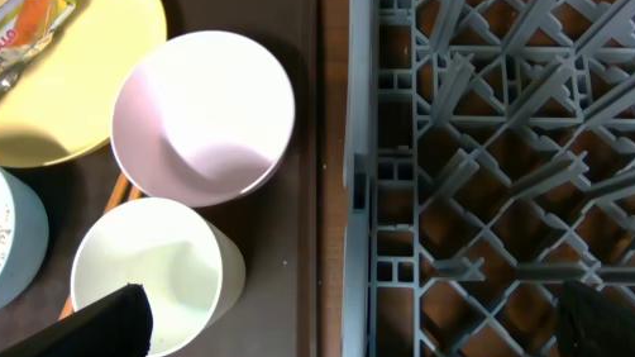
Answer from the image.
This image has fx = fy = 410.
[request] How far is the yellow plate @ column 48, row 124 from the end of the gripper fingers? Give it in cm. Round it.
[reply] 31
